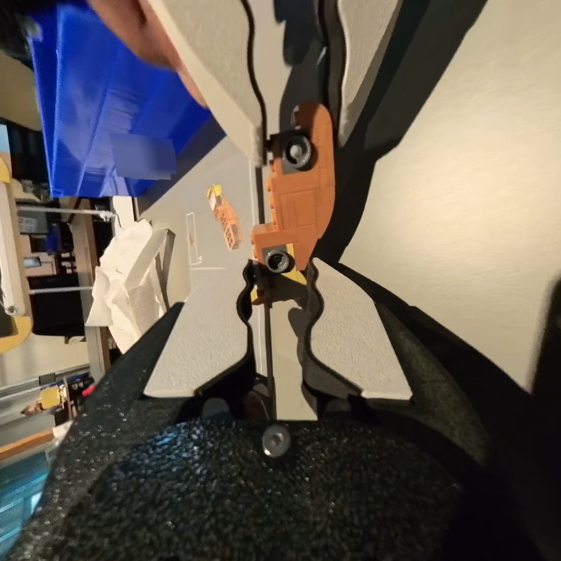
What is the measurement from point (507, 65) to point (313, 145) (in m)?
0.07

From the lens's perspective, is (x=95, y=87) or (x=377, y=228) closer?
(x=377, y=228)

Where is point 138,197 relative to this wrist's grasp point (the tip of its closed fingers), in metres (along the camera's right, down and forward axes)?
(-0.231, -0.124, 0.241)

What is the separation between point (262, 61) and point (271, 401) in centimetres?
25.4

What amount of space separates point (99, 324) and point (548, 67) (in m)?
0.47

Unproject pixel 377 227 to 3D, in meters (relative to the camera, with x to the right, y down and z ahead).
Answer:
(0.050, -0.028, 0.122)

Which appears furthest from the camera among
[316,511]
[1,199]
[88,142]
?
[1,199]

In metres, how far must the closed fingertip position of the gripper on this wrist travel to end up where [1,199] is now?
0.50

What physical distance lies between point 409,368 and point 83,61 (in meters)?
0.23

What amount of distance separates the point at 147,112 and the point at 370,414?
247 mm

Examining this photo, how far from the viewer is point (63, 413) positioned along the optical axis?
14.446 ft

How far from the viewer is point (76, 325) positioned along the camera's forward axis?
239.4cm

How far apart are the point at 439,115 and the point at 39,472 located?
314.33 inches

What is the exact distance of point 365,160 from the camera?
122 millimetres

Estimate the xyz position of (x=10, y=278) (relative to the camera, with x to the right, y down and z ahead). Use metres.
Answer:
(-0.429, -0.003, 0.375)

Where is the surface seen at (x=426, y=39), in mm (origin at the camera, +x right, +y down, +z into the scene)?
(62, -102, 100)

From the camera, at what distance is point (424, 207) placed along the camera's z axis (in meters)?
0.11

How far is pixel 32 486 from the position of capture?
4701mm

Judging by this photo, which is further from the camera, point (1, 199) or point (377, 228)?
point (1, 199)

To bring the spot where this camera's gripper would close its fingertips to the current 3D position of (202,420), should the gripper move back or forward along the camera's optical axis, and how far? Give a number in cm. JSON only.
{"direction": "back", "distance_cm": 8.9}

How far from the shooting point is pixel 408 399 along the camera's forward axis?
61 millimetres

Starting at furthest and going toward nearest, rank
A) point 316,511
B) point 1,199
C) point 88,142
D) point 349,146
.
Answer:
point 1,199
point 88,142
point 349,146
point 316,511

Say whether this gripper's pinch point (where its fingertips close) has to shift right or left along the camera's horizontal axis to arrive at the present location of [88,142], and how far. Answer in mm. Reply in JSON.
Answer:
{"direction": "left", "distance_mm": 170}

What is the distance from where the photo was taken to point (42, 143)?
1657mm

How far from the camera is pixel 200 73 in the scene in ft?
0.25

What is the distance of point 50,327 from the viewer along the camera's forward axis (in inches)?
90.73

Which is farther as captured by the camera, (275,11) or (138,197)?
(138,197)
